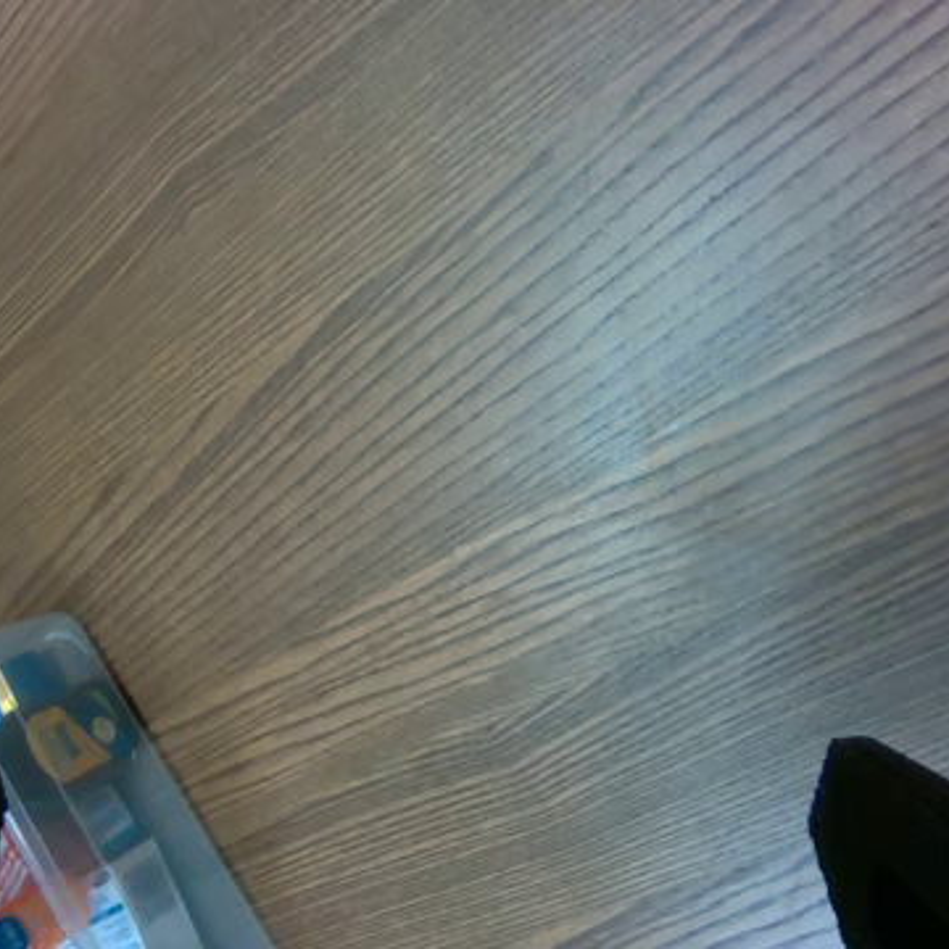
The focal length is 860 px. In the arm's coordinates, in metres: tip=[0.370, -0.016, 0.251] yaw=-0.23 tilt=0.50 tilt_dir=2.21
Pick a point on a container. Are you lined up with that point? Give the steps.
Container: at (114, 879)
Going straight down, the gripper lands at: (657, 487)
Offset right in the picture ≈ -0.227 m
Offset up in the picture ≈ -0.187 m
Picture right, in the arm's axes = (cos(yaw), sin(yaw)) = (cos(-0.23), sin(-0.23)) = (0.974, -0.228)
Picture up, in the arm's axes = (-sin(yaw), cos(yaw)) = (0.228, 0.974)
Move = offset right · picture right + offset up · picture up = -0.227 · (0.974, -0.228) + (-0.187) · (0.228, 0.974) = (-0.264, -0.130) m
Target = tip + move = (0.370, -0.016) + (-0.264, -0.130) = (0.106, -0.146) m
Length of the move = √((-0.264)² + (-0.130)²) = 0.294 m
Lined up (within 0.02 m)? 0.294 ≥ 0.02, so no
